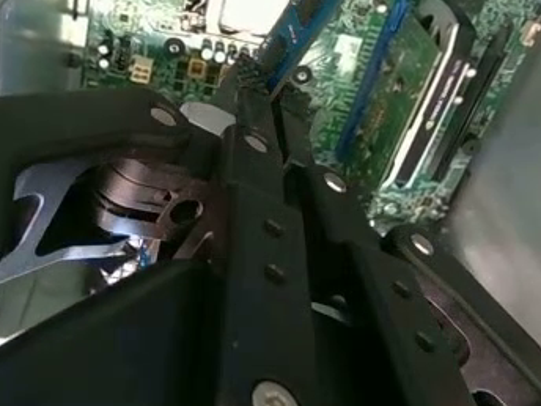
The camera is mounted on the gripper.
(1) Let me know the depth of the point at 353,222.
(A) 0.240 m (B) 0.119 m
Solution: (B) 0.119 m
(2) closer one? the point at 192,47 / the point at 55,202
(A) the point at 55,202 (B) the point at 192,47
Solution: (A) the point at 55,202
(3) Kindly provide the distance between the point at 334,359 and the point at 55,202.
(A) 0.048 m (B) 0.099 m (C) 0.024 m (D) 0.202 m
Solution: (A) 0.048 m
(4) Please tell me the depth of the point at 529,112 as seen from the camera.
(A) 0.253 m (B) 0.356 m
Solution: (B) 0.356 m
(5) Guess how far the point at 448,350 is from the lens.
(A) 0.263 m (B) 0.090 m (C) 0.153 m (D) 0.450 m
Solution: (B) 0.090 m
